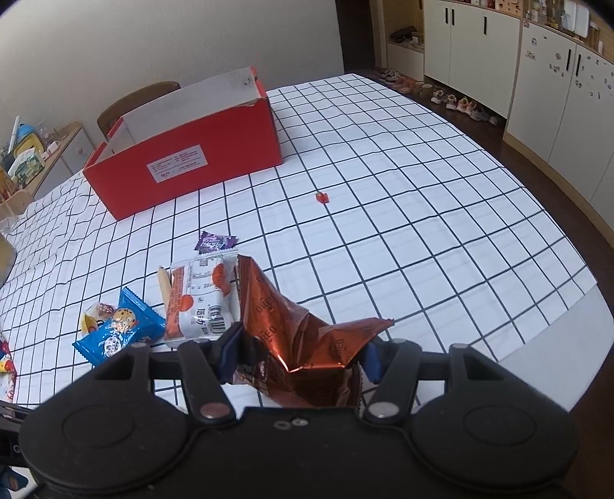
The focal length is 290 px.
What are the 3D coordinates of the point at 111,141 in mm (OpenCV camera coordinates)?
(-322, -205, 375)

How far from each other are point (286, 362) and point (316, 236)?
198 mm

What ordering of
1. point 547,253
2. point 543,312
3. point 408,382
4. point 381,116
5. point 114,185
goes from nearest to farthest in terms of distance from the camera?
point 408,382, point 543,312, point 547,253, point 114,185, point 381,116

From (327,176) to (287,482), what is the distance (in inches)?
13.65

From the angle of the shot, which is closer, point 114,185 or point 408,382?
point 408,382

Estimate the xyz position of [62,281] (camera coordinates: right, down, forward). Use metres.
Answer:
(-0.364, 0.030, 0.323)

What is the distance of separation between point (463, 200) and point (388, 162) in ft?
0.371

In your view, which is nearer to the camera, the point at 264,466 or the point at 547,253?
the point at 264,466

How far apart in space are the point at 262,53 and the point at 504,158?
1573mm

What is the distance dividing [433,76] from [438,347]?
2619 mm

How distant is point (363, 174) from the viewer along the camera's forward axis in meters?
0.343

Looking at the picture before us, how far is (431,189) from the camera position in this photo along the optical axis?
31.0cm

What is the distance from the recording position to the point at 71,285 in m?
0.314

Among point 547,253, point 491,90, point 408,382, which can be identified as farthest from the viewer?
point 491,90

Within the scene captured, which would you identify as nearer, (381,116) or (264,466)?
(264,466)

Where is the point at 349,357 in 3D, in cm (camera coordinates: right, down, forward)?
(1.9, 3.7, 10.6)

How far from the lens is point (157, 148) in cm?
30.7

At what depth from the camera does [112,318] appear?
0.220m

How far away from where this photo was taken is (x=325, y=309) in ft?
0.794

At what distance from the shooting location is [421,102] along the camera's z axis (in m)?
2.002

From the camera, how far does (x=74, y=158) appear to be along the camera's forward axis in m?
0.821

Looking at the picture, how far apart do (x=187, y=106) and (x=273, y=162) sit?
9.60 inches

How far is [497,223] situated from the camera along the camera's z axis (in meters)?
0.265
